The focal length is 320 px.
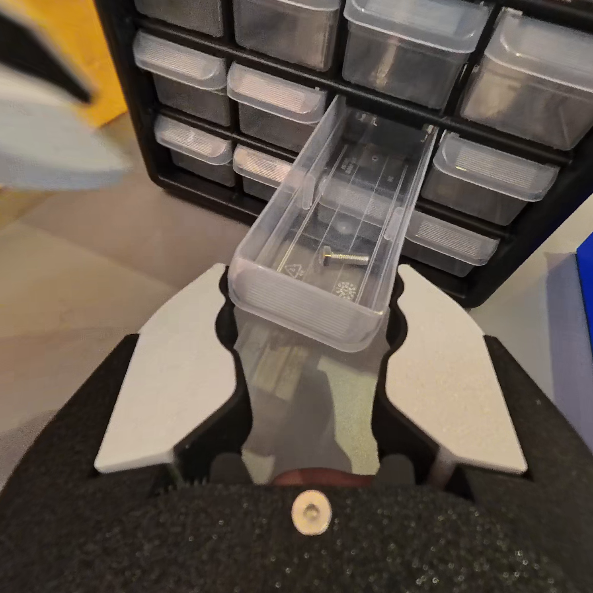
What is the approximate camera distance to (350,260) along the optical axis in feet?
0.515

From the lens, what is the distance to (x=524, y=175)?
14.7 centimetres

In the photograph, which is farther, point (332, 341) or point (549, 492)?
point (332, 341)

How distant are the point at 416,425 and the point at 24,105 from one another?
0.338 feet

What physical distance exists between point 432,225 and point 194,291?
0.481ft

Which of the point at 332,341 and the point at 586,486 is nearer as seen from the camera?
the point at 586,486

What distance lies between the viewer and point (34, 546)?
0.052 m

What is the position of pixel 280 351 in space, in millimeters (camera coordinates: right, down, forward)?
(-9, 33, 194)

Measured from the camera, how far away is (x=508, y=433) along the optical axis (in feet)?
0.206

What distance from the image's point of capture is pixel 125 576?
0.147 ft

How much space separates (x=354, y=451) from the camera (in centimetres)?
16.5

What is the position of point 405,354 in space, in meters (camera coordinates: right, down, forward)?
(0.029, 0.015, 0.082)

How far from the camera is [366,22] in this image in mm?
126

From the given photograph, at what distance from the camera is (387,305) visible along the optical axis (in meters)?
0.107

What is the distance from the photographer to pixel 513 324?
22.1 cm

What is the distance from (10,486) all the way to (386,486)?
6.5cm

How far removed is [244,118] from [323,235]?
9.6 cm

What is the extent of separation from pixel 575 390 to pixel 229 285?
225 mm

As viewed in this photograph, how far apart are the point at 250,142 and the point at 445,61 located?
0.387 feet

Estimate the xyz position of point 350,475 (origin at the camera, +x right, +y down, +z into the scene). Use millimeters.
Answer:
(27, 88, 158)
